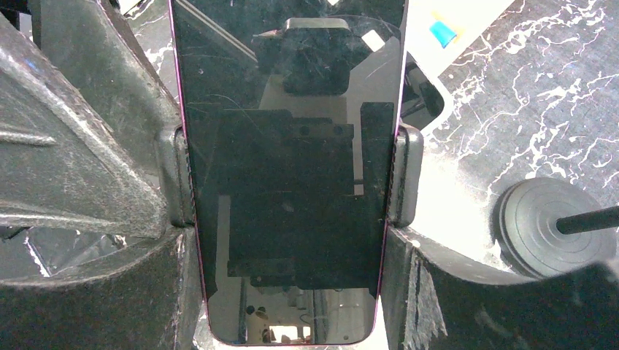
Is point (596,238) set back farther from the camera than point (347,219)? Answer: yes
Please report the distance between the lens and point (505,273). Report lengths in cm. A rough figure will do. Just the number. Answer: 7
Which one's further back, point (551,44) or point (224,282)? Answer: point (551,44)
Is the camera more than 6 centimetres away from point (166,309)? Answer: yes
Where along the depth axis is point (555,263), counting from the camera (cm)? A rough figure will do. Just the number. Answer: 30
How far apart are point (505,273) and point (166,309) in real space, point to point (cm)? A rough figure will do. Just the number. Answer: 9
